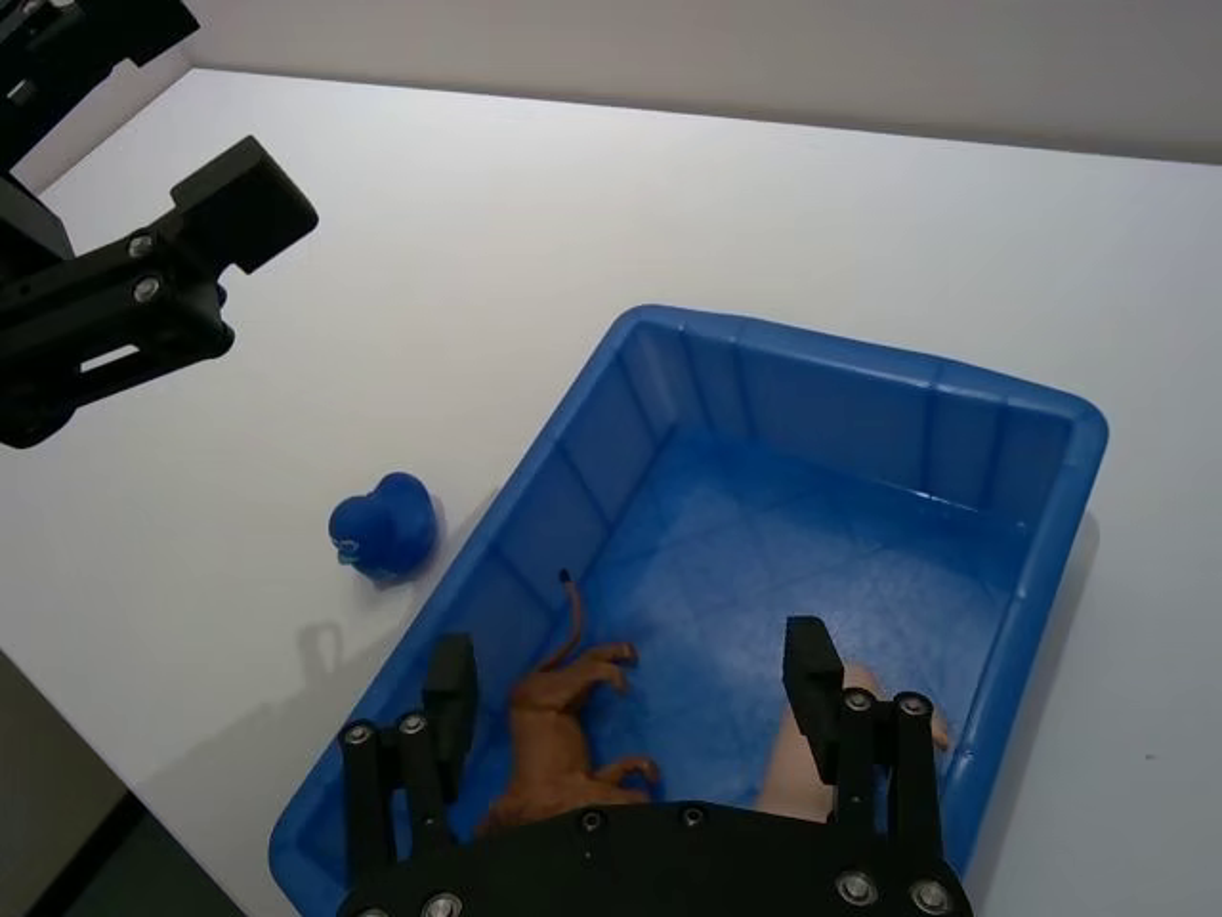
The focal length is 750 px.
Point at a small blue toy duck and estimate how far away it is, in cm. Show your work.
Pixel: (384, 530)
Edge pixels: (341, 559), (432, 506)
Apparent size = √((432 - 341)² + (559 - 506)²) = 105 px
Physical size ≈ 4.7 cm
Distance from the camera = focal length · physical size / apparent size = 750 · 4.7 / 105 = 33.6 cm
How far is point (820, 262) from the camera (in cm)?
39.8
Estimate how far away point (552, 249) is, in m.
0.47
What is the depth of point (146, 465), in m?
0.47
